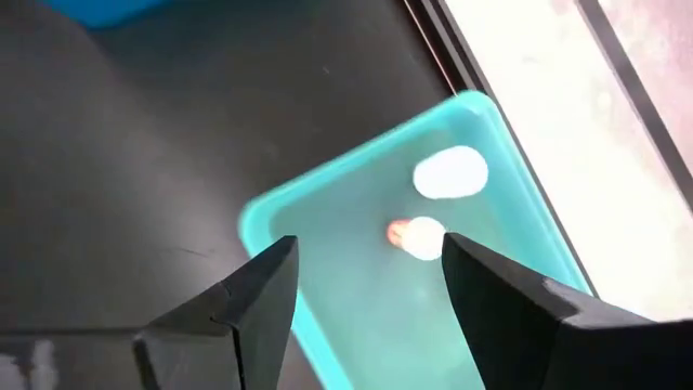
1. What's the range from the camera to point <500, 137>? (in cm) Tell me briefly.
Point <500, 137> is at a depth of 24.6cm.
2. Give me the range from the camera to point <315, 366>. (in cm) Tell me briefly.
In this image, the depth of point <315, 366> is roughly 26.7cm.
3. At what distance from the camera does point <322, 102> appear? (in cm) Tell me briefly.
In this image, the depth of point <322, 102> is roughly 29.3cm.
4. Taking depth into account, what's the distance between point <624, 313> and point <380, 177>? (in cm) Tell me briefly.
The distance separating point <624, 313> and point <380, 177> is roughly 23.5cm.
